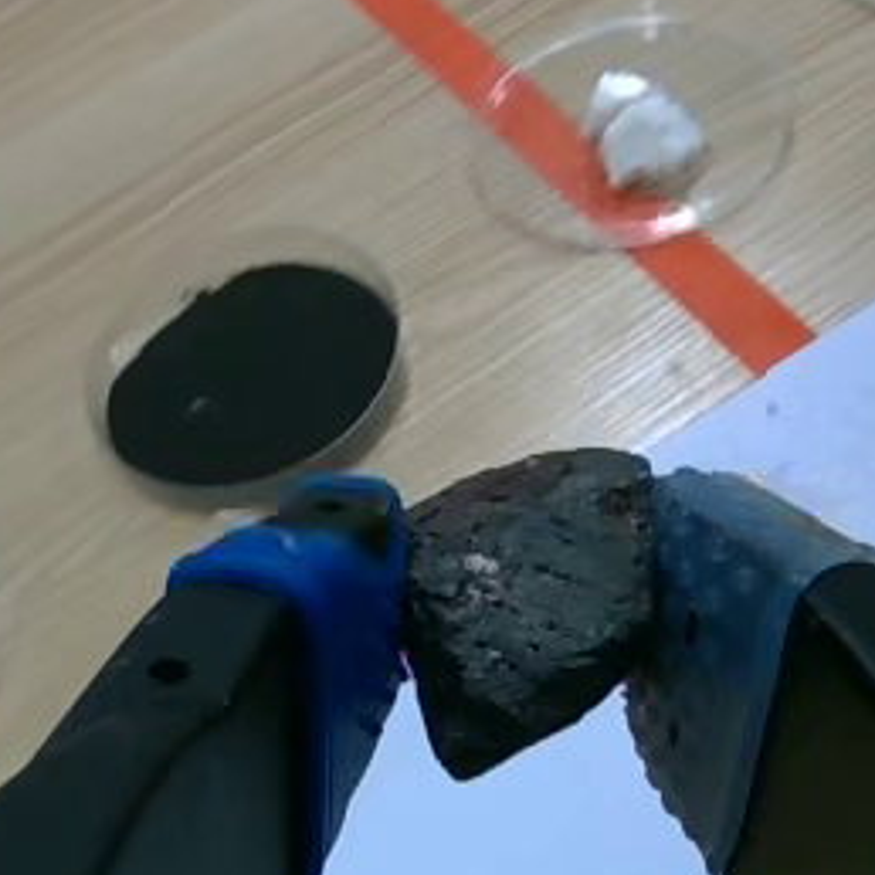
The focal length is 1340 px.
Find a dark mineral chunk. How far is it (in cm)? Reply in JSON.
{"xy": [527, 618], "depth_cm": 11.8}
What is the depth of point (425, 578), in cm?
12.0
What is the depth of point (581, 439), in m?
0.335
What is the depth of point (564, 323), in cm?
35.5
